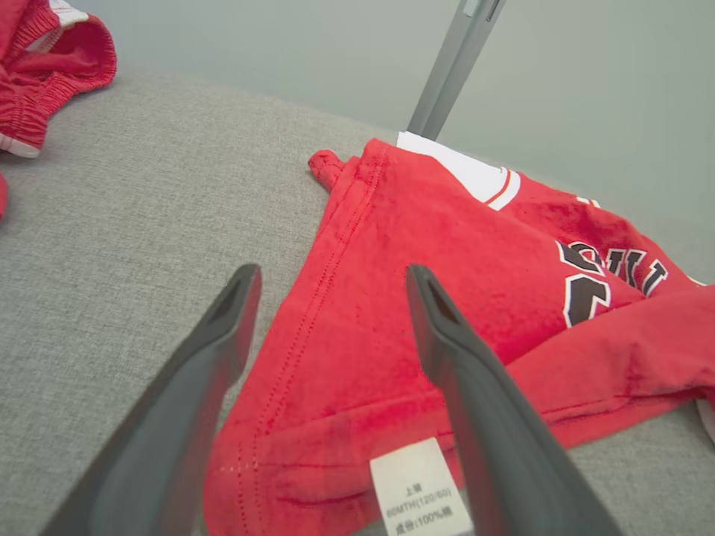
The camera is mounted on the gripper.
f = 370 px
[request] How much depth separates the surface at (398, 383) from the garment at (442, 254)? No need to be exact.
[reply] 5 centimetres.
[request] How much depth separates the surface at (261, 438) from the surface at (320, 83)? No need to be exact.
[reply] 48 centimetres.
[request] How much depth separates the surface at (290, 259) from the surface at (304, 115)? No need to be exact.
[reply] 14 centimetres.
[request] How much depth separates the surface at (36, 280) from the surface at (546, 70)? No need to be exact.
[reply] 48 centimetres.
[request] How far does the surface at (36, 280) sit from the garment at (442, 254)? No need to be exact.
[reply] 20 centimetres.
